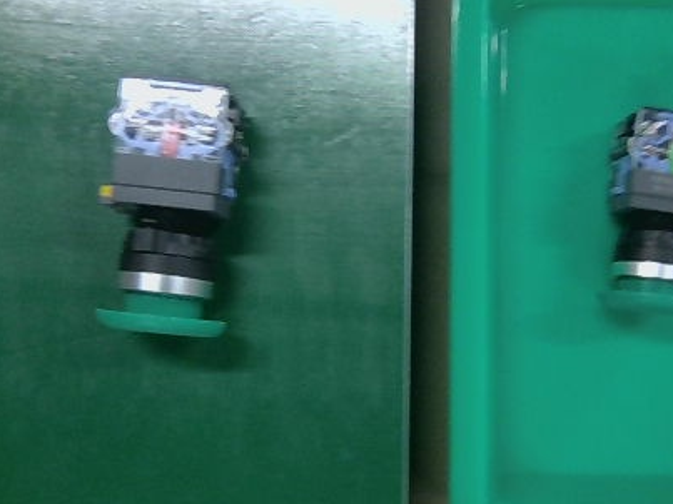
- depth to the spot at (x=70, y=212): 0.257 metres.
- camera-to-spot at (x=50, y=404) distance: 0.255 metres.
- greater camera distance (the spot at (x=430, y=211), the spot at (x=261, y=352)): The spot at (x=430, y=211).
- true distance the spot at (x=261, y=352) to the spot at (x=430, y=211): 0.106 metres.
